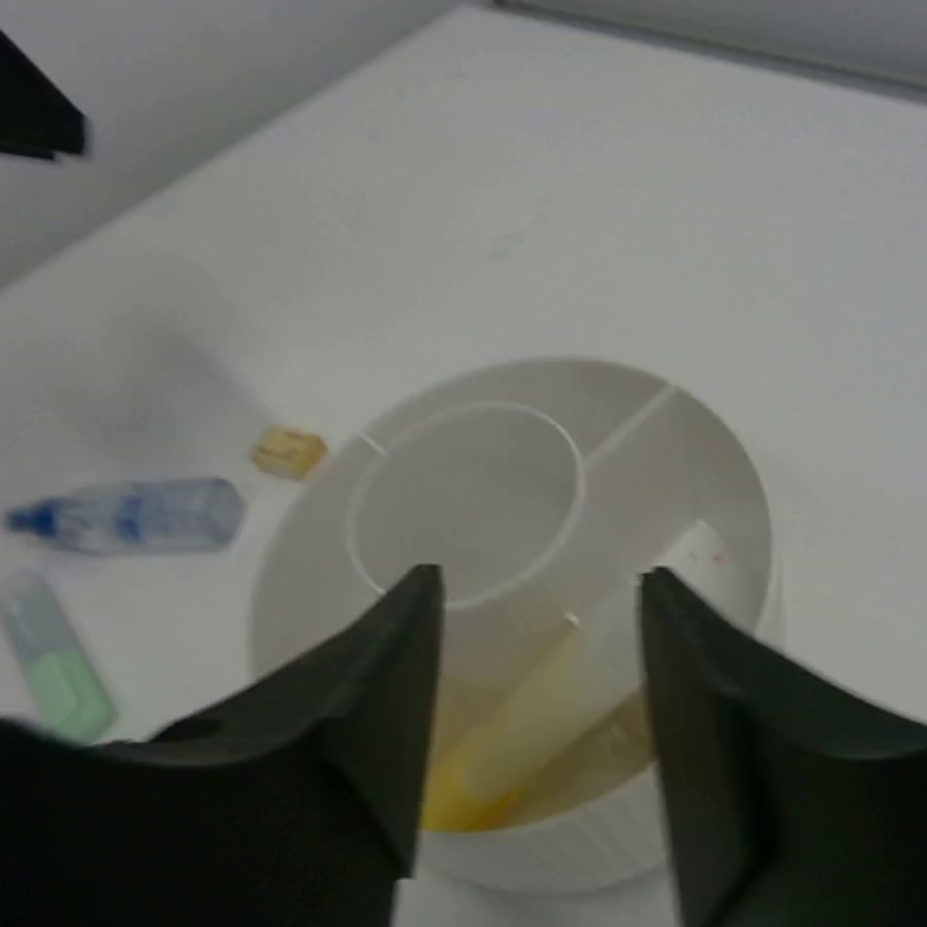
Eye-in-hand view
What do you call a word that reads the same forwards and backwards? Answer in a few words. A palindrome
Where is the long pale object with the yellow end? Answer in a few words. In the large round container
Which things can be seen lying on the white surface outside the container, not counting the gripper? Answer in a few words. A clear and blue bottle, a small yellowish block, a pale green-ended object
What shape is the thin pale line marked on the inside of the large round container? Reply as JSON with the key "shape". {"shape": "circle"}
